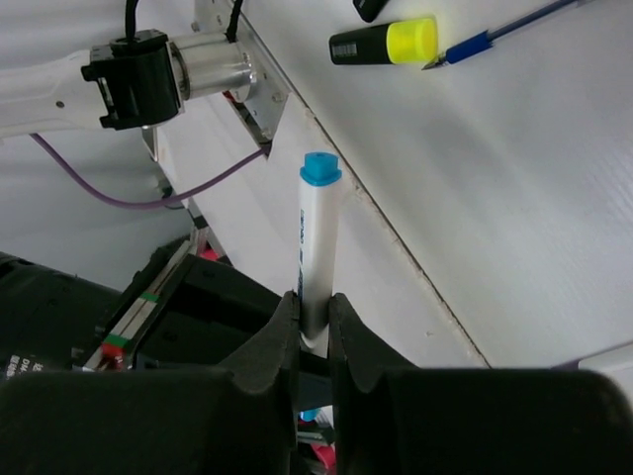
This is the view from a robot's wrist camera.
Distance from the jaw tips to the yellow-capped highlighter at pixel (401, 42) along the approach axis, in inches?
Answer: 7.8 in ahead.
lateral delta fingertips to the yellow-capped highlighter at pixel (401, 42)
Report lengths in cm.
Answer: From here, 5.8 cm to the right.
